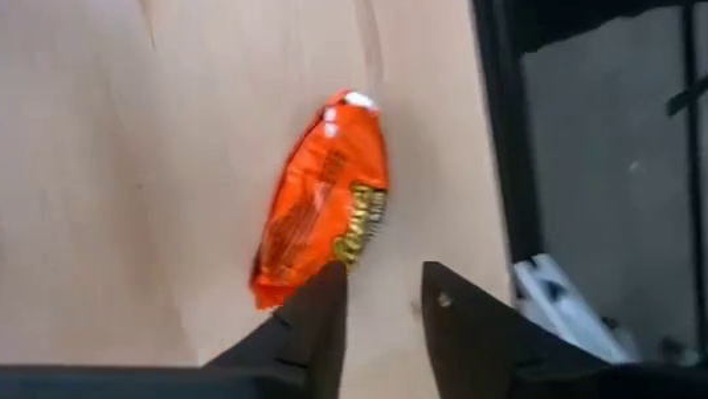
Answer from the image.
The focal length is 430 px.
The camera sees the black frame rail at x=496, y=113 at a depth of 18.3 centimeters.
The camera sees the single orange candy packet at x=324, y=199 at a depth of 13.8 centimeters.
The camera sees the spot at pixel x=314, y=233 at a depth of 13.8 centimeters.
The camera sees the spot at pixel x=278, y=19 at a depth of 14.6 centimeters.
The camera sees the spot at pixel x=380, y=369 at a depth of 17.5 centimeters.
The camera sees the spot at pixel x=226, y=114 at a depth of 14.3 centimeters.
